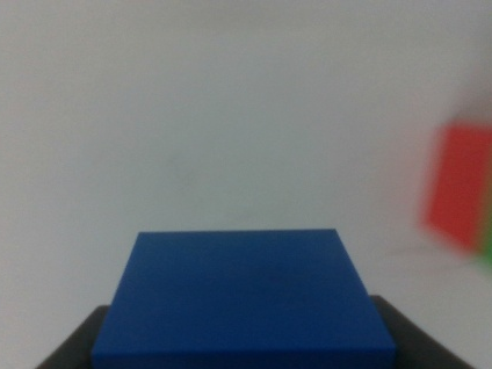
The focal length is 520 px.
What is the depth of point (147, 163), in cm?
23.1
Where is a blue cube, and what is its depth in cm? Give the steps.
Location: (245, 335)
Opposite edges: (103, 323), (382, 323)
Span in the image = 382 − 103 = 279 px
Actual span ≈ 5.4 cm
Depth = focal length × actual span / span in the image = 520 × 5.4 / 279 = 10.1 cm
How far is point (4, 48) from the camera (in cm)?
21.1
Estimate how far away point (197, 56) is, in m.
0.220
